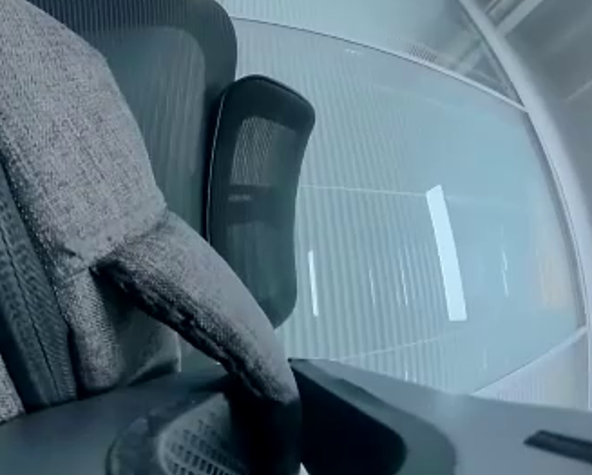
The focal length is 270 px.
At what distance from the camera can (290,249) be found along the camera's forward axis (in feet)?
1.442

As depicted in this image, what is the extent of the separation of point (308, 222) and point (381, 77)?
56.0 centimetres

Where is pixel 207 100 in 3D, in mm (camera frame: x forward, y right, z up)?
(280, -100, 157)

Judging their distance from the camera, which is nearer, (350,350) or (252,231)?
(252,231)

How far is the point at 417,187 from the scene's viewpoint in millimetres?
698

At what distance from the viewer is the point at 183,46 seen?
23.5 cm

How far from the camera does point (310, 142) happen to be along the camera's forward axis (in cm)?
62.0

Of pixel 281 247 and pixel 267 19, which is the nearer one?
pixel 281 247

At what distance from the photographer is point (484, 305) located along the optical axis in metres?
0.688

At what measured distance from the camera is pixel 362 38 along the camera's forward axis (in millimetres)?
791

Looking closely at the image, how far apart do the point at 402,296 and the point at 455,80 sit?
2.932 feet

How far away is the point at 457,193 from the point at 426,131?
20.8 cm

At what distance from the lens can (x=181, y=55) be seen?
0.780ft

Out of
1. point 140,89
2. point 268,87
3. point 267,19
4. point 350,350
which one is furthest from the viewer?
point 267,19

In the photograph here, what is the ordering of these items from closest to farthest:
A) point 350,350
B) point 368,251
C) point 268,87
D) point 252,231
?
1. point 268,87
2. point 252,231
3. point 350,350
4. point 368,251

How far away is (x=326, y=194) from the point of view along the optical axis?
23.71 inches

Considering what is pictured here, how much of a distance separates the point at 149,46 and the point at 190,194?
0.552ft

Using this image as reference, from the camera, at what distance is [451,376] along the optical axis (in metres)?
0.603

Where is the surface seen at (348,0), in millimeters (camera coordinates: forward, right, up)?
(845, 220, 908)

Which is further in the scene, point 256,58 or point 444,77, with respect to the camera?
point 444,77

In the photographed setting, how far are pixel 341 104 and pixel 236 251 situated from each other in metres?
0.530

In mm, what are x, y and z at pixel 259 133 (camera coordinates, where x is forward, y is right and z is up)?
(323, -44, 130)

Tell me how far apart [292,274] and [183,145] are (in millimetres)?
261
